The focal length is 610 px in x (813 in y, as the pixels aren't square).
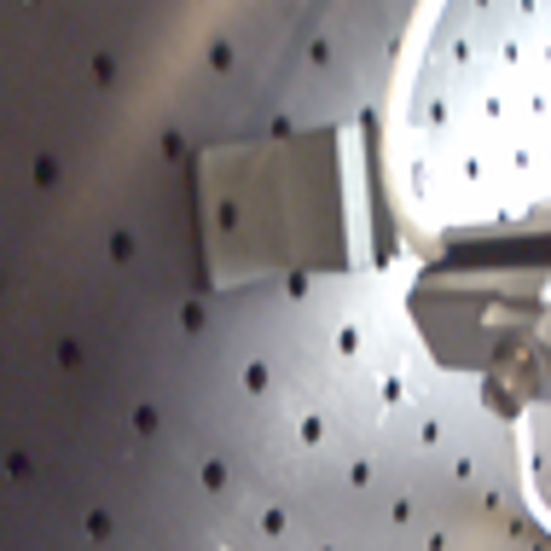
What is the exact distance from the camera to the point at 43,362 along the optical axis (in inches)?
5.57

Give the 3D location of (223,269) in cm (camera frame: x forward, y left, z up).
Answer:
(16.4, 1.4, 0.1)

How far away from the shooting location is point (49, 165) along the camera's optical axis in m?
0.160

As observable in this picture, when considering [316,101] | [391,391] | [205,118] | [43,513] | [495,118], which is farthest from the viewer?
[495,118]

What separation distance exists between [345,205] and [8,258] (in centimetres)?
8.4

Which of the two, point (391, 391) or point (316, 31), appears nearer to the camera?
point (316, 31)

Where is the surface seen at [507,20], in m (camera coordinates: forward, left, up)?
(0.238, -0.098, 0.082)

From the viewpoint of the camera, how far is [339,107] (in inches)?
7.44

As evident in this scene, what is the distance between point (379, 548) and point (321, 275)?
0.077 meters

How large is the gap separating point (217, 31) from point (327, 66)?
0.039 metres

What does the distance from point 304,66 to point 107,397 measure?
0.093 meters

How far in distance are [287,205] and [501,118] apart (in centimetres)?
11.3

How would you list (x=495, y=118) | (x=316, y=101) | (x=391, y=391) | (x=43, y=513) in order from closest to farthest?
(x=43, y=513) < (x=316, y=101) < (x=391, y=391) < (x=495, y=118)

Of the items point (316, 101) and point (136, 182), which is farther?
point (316, 101)

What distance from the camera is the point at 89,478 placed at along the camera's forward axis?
0.148m

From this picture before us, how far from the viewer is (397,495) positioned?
0.679 ft

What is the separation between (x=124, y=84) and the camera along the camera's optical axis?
0.151 meters

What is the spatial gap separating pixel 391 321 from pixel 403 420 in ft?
0.089

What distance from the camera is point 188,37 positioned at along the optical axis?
0.160 meters

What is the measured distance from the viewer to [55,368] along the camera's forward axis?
0.143 m

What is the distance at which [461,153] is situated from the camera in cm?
22.1

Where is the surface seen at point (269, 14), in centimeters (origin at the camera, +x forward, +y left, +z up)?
(17.4, 0.2, 5.8)

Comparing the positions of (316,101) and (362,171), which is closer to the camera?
(362,171)
